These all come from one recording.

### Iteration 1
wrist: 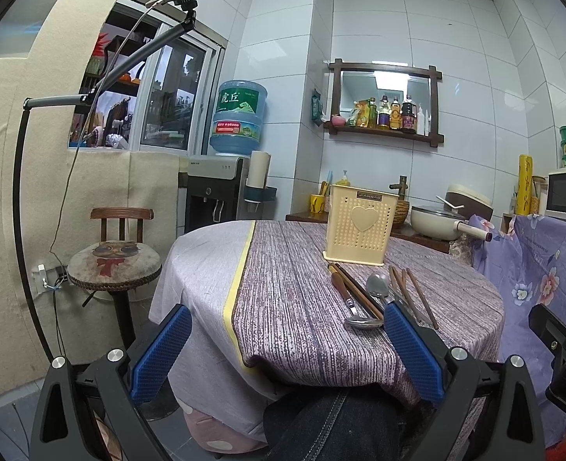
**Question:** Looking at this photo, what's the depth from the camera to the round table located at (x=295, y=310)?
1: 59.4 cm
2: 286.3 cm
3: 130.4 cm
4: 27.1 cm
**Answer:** 4: 27.1 cm

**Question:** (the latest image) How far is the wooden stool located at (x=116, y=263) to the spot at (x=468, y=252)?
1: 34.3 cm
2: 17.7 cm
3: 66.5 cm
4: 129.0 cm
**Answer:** 4: 129.0 cm


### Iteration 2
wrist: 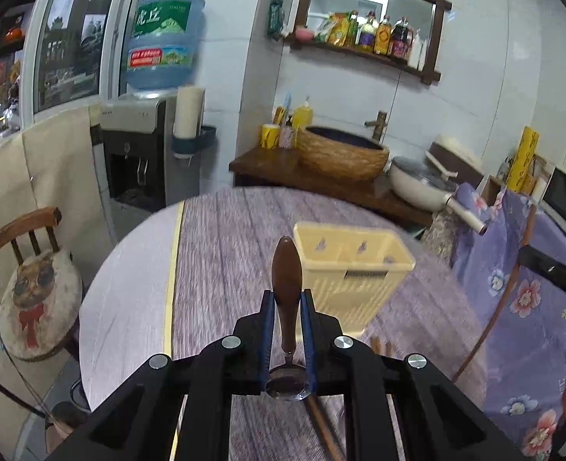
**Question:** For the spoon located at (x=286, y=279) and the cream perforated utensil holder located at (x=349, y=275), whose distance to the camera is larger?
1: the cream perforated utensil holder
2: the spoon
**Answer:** 1: the cream perforated utensil holder

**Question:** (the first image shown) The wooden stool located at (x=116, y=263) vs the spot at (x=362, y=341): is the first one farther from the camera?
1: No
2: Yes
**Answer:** 2: Yes


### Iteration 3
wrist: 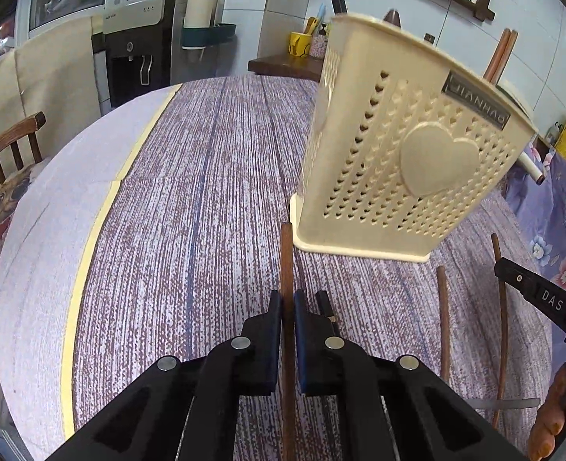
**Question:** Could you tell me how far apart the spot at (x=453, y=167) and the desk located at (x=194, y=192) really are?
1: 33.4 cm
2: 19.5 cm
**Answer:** 2: 19.5 cm


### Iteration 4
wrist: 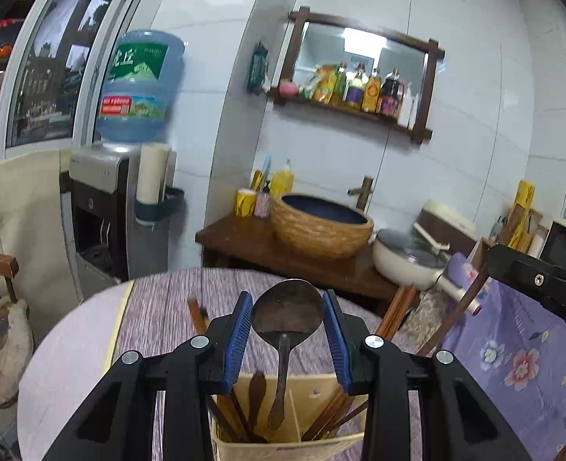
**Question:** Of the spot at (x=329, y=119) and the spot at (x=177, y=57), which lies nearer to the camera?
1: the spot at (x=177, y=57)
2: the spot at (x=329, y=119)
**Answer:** 1: the spot at (x=177, y=57)

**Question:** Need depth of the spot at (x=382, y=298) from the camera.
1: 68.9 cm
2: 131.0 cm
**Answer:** 1: 68.9 cm

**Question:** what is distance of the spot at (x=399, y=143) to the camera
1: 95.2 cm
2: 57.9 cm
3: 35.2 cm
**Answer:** 1: 95.2 cm

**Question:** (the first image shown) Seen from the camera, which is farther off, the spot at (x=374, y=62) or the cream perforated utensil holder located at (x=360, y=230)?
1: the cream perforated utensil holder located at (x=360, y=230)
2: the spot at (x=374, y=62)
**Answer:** 2: the spot at (x=374, y=62)

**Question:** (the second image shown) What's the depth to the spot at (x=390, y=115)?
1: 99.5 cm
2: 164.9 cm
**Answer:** 1: 99.5 cm

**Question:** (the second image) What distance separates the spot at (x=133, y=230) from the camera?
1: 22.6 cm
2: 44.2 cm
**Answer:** 2: 44.2 cm

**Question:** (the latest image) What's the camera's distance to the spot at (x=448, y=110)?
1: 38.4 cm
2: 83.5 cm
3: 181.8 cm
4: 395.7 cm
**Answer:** 2: 83.5 cm

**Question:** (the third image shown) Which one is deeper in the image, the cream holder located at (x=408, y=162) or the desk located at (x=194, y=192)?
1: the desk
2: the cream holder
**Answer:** 1: the desk

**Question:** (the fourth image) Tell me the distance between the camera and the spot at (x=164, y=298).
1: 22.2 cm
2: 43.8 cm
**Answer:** 2: 43.8 cm

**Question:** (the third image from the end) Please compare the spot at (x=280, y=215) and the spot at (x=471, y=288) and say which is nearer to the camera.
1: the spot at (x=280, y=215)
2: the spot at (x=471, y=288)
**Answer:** 1: the spot at (x=280, y=215)

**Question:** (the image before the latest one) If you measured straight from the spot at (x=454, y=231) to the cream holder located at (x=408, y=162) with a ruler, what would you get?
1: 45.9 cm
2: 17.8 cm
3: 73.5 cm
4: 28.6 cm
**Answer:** 2: 17.8 cm

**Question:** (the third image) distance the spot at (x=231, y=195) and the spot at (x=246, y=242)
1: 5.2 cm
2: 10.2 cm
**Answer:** 1: 5.2 cm

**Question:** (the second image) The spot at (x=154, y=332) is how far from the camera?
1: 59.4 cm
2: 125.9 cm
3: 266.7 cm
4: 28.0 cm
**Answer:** 4: 28.0 cm

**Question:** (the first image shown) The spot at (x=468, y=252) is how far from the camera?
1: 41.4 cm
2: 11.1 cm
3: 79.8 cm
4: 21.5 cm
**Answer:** 3: 79.8 cm

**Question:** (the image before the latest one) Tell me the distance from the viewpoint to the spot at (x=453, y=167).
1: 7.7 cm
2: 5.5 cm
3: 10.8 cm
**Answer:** 3: 10.8 cm

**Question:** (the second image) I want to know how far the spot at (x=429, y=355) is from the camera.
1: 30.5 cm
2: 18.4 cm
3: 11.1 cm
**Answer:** 1: 30.5 cm

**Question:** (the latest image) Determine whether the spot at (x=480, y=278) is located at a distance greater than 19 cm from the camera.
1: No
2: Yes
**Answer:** 1: No

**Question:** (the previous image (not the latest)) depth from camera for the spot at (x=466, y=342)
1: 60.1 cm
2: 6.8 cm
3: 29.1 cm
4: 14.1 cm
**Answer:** 4: 14.1 cm

